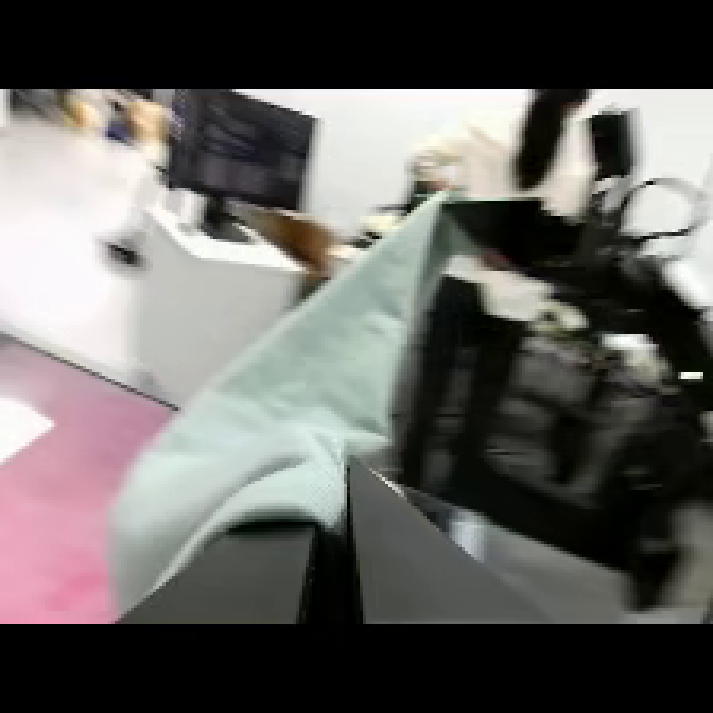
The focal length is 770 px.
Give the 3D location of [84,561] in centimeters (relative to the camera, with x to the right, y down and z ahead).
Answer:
(-30.4, 23.7, 93.6)

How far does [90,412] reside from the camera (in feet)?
4.077

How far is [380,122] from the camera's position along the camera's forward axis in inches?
78.67

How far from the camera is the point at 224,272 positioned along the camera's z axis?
143.4 centimetres

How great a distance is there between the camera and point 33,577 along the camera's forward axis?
2.901 feet

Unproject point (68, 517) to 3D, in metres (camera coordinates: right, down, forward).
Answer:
(-0.343, 0.193, 0.994)

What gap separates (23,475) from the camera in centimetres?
103.6

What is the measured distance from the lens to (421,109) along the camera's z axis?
196.0 cm

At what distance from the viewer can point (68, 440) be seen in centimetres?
114.7

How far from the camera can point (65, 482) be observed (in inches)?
41.53

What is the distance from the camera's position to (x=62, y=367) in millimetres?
1343

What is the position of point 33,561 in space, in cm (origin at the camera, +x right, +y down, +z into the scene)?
(-35.4, 22.9, 90.5)
